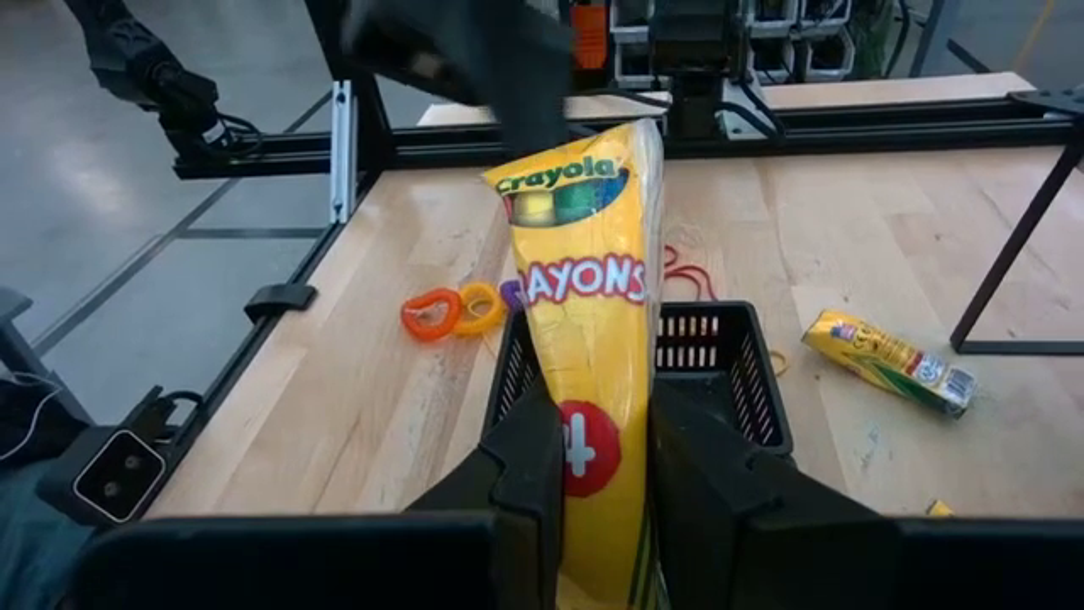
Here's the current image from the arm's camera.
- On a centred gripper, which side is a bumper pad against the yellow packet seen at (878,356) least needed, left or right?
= left
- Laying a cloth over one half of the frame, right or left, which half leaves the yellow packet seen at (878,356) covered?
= right
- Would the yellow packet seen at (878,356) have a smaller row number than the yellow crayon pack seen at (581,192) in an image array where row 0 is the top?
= no
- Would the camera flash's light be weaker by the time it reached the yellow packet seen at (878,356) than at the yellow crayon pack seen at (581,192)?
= yes
